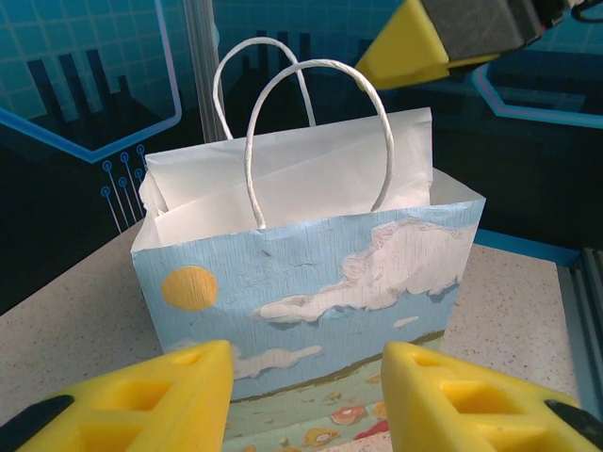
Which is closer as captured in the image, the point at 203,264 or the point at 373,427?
the point at 203,264

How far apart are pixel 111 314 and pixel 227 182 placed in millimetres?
343

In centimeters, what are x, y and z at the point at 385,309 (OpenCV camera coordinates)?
(5.7, 5.7, 25.0)

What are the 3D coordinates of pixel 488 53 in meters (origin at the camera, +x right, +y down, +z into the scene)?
(0.086, -0.079, 0.167)

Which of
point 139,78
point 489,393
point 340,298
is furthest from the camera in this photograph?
point 139,78

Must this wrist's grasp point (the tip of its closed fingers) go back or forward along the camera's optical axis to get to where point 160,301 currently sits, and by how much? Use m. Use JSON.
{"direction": "forward", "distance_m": 0.110}

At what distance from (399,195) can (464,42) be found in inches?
4.61

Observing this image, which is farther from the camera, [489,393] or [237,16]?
[237,16]

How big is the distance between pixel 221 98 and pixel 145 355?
53.8cm

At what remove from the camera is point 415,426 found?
2.66 inches

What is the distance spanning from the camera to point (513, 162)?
59.3 centimetres

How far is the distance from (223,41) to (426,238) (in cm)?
63.8

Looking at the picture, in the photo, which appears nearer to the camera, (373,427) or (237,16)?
(373,427)

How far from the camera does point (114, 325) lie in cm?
48.3

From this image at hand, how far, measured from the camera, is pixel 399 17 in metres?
0.17

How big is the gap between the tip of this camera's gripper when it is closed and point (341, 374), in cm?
20.1

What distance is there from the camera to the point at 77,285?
0.55 metres

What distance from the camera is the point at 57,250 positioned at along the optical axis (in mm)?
554

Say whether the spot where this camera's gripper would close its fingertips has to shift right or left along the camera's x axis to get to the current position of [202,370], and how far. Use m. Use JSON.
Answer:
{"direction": "left", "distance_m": 0.021}

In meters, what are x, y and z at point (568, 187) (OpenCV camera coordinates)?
(0.425, -0.060, 0.577)

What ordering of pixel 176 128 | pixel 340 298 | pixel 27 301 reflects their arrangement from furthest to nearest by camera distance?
pixel 176 128 > pixel 27 301 > pixel 340 298

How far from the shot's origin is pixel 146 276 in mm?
194

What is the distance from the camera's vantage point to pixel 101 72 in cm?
55.4

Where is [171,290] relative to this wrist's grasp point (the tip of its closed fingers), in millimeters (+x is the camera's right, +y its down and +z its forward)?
(-72, 1, 108)

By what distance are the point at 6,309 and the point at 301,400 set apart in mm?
466

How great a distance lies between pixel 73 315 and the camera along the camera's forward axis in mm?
497

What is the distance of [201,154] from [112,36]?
0.44m
